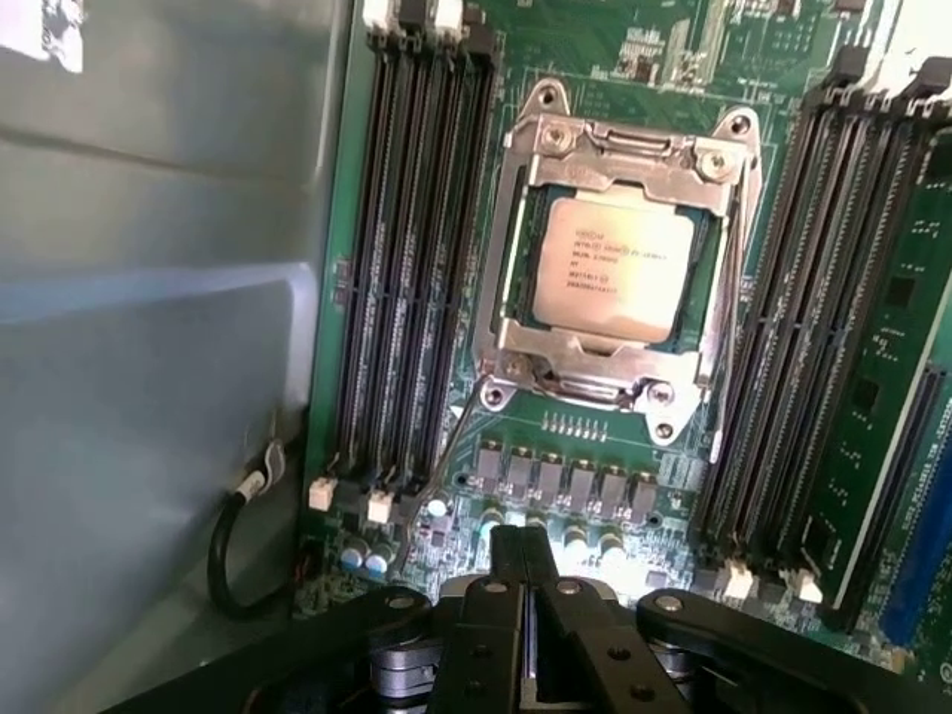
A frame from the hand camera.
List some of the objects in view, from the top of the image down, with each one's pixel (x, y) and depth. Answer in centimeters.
1. black memory slot: [384, 78]; 17.7 cm
2. black memory slot: [439, 145]; 17.9 cm
3. black memory slot: [908, 146]; 16.2 cm
4. metal CPU socket bracket: [719, 173]; 16.8 cm
5. black memory slot: [458, 253]; 18.5 cm
6. black memory slot: [850, 255]; 16.9 cm
7. black memory slot: [388, 261]; 19.0 cm
8. black memory slot: [400, 272]; 19.0 cm
9. green motherboard: [659, 289]; 17.5 cm
10. black memory slot: [796, 348]; 17.7 cm
11. black memory slot: [439, 360]; 19.5 cm
12. black memory slot: [747, 403]; 18.3 cm
13. black memory slot: [424, 409]; 20.0 cm
14. black memory slot: [902, 464]; 17.4 cm
15. black cable: [442, 464]; 20.2 cm
16. black memory slot: [716, 487]; 19.0 cm
17. black memory slot: [787, 503]; 18.7 cm
18. blue connector slot: [925, 551]; 18.2 cm
19. black cable: [220, 594]; 16.8 cm

